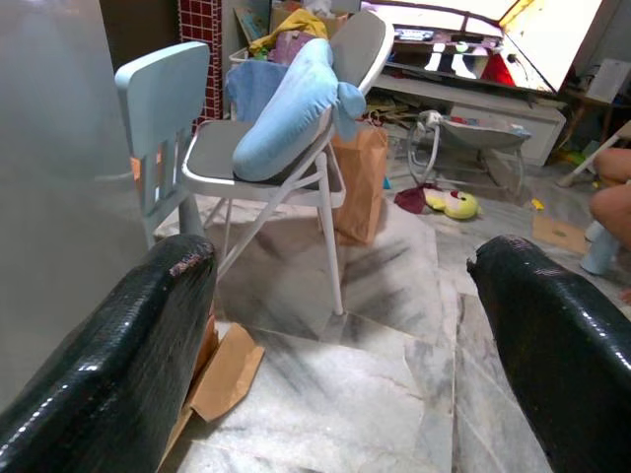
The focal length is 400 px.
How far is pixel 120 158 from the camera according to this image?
0.655 metres

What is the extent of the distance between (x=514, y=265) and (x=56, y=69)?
580 mm

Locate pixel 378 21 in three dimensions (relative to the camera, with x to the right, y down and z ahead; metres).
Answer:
(0.134, -0.453, 0.849)

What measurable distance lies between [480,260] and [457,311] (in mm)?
1221

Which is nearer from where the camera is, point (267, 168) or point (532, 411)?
point (532, 411)

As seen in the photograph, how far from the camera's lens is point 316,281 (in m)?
1.262

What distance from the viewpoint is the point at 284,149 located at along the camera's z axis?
2.595 feet

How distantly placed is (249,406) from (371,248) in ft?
2.347

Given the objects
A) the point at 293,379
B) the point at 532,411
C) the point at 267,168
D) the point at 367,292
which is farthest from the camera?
the point at 367,292

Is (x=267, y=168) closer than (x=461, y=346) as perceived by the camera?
Yes

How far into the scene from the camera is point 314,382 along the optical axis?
38.28 inches

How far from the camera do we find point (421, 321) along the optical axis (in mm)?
1176

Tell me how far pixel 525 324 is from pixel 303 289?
45.70 inches

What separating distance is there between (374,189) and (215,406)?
0.811m

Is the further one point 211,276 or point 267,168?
point 267,168

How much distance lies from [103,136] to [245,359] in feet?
1.988

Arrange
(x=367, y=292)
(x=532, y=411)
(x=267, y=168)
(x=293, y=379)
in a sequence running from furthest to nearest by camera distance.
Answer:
(x=367, y=292), (x=293, y=379), (x=267, y=168), (x=532, y=411)

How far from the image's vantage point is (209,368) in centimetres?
87.9

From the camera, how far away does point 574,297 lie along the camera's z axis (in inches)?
2.70

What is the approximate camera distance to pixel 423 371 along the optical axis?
103.8cm

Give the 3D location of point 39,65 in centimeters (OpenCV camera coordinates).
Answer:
(-31.9, -19.5, 46.2)

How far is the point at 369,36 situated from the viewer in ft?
2.792

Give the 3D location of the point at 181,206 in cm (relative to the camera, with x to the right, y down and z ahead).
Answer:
(-39.7, -8.0, 118.8)
